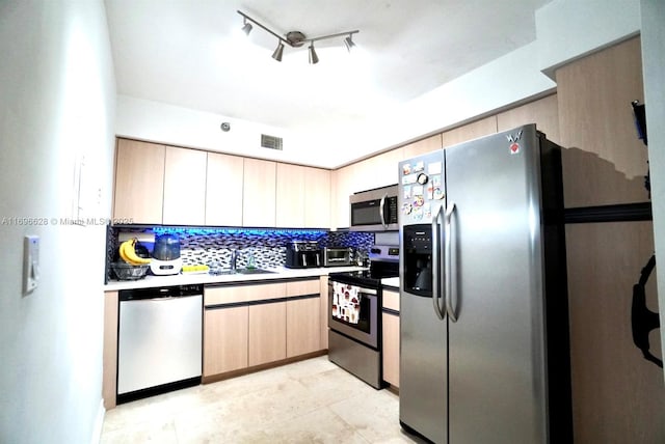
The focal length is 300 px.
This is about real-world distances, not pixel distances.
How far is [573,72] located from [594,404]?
172 centimetres

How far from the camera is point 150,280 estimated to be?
2543mm

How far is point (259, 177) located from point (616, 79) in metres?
2.96

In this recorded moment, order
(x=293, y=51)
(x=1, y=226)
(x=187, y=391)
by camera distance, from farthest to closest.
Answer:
(x=187, y=391)
(x=293, y=51)
(x=1, y=226)

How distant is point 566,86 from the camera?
1625 millimetres

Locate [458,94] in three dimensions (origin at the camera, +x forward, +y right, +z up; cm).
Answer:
(239, 102, 103)

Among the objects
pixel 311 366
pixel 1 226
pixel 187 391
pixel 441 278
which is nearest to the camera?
pixel 1 226

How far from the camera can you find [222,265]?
343 centimetres

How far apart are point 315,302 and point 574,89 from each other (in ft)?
9.06

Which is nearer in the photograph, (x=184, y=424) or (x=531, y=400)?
(x=531, y=400)

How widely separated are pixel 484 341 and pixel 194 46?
8.48 ft

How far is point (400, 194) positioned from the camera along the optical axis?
217 cm

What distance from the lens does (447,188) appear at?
183cm

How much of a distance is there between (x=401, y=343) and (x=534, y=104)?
1.84 metres

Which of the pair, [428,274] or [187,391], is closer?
[428,274]

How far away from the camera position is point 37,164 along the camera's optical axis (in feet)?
2.47

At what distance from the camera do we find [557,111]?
184 cm

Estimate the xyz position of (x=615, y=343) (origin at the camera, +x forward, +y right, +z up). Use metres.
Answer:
(1.43, 1.36, -0.59)

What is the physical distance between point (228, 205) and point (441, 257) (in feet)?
7.47

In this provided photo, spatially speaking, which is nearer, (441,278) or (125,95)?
(441,278)

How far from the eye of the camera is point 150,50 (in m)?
2.07

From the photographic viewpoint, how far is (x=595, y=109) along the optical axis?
1.52 metres

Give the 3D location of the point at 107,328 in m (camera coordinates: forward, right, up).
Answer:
(2.27, -1.73, -0.82)
